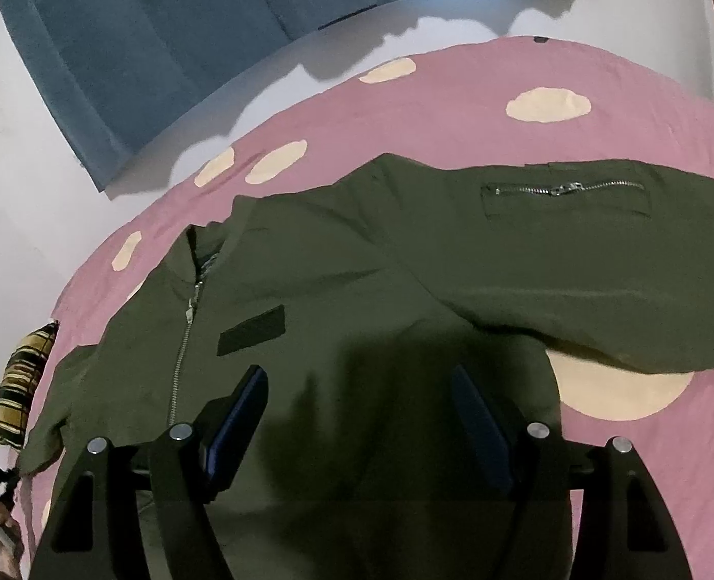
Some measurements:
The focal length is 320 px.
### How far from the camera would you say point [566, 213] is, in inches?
6.4 in

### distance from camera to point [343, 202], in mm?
266 mm

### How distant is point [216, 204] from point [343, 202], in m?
0.276 m

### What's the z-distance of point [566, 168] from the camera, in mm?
184 mm

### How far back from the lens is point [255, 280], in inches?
10.4 in

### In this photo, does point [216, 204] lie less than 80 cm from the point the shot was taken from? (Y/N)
Y

